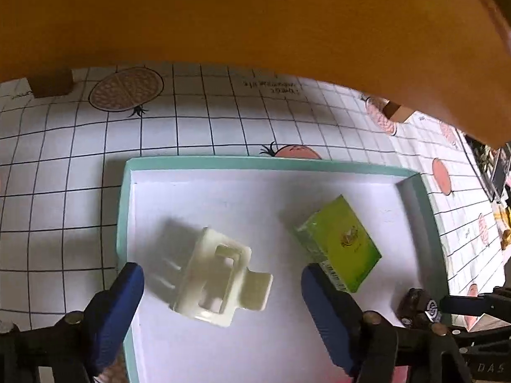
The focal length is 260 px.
Q1. Ignore everything else; how wide is the cream plastic clip at (217, 280)?
A1. 5.2 centimeters

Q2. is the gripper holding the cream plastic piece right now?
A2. No, it's lying on the white surface between the fingers.

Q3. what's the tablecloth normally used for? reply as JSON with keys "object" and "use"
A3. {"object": "tablecloth", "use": "covering and protecting a table"}

Q4. Which of the cream plastic clip at (217, 280) and the green box at (340, 246) is the camera farther from?
A4. the green box

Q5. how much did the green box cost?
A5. Can't tell the green box's price from the photo.

